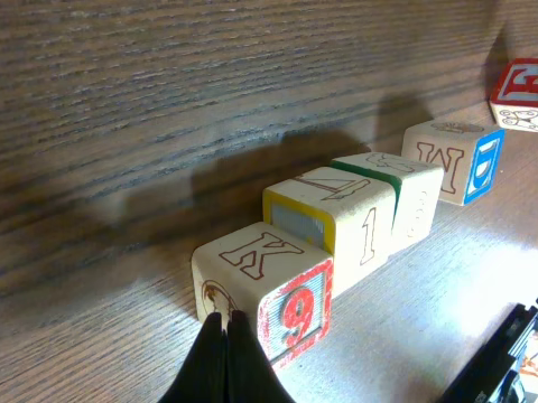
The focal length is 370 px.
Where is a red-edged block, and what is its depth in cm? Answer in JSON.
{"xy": [536, 88], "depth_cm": 20.0}
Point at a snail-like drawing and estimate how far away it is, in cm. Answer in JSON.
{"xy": [518, 118], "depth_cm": 21.2}
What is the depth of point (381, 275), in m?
0.197
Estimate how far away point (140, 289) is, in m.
0.104
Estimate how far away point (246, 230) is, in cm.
11.7
